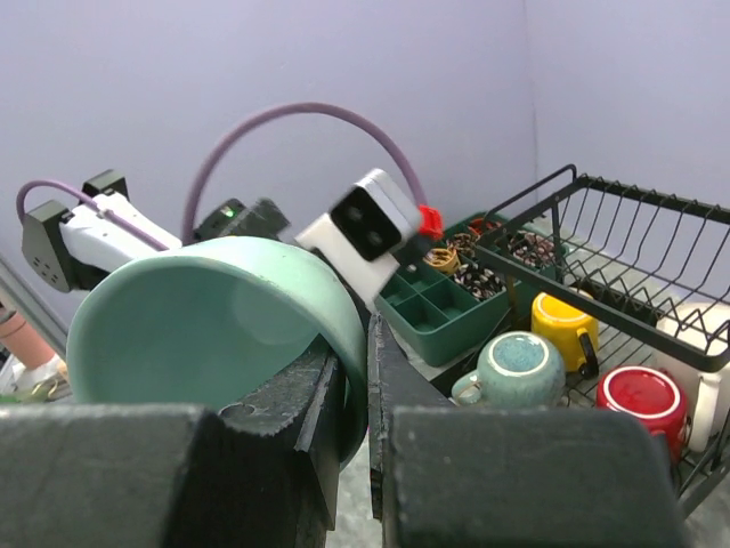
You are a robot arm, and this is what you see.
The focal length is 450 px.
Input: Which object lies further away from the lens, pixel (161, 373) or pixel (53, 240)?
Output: Pixel (53, 240)
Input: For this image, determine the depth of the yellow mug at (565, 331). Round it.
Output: 23 inches
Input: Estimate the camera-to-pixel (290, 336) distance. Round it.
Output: 7 inches
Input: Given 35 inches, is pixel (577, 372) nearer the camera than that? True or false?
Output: True
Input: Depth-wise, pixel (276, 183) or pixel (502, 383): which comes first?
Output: Pixel (502, 383)
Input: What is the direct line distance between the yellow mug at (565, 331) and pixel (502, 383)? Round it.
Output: 5 inches
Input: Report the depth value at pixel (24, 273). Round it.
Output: 29 inches
